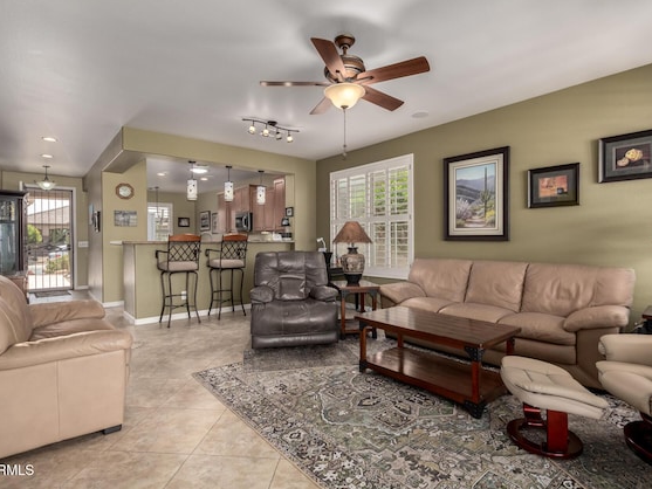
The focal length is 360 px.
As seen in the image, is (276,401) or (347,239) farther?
(347,239)

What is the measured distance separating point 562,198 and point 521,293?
3.33 feet

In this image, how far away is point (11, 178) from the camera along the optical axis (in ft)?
24.8

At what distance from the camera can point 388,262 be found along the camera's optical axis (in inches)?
209

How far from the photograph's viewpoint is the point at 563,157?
11.7ft

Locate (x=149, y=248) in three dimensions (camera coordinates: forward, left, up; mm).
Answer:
(4930, 2393, -56)

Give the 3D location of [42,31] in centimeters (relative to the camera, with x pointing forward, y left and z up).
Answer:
(245, 191, 144)

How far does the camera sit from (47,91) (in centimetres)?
346

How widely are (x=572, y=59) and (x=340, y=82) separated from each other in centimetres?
196

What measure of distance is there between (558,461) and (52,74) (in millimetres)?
4507

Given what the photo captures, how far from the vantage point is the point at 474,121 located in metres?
4.27

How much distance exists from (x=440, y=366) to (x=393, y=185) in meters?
2.95

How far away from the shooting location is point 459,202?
14.6 ft

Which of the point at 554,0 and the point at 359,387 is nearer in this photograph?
the point at 554,0

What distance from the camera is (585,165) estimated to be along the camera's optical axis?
11.3 ft

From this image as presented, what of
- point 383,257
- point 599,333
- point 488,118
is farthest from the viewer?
point 383,257

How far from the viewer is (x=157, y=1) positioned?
2150 millimetres

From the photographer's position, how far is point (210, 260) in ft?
17.6

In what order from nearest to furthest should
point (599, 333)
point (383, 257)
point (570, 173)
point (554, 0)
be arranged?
point (554, 0), point (599, 333), point (570, 173), point (383, 257)

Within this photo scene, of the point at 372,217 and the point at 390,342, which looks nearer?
the point at 390,342

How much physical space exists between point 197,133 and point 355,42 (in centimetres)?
291

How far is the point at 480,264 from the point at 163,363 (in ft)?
11.0

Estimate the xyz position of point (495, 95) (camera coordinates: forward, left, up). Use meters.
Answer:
(3.67, -1.71, 1.51)
